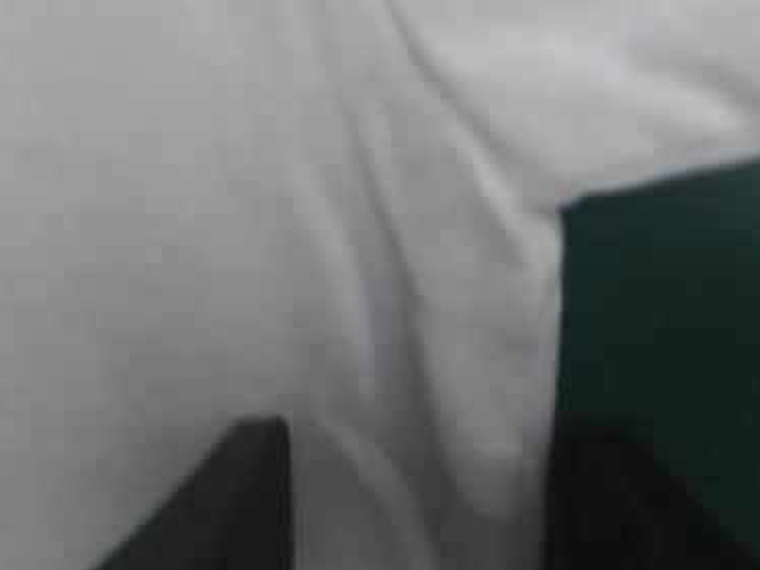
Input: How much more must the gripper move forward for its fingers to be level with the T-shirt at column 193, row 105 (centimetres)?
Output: Still 1.3cm.
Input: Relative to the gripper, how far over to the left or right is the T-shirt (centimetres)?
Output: 2.8cm left, roughly.
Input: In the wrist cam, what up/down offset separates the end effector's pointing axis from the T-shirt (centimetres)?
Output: Offset is 4.5cm up.
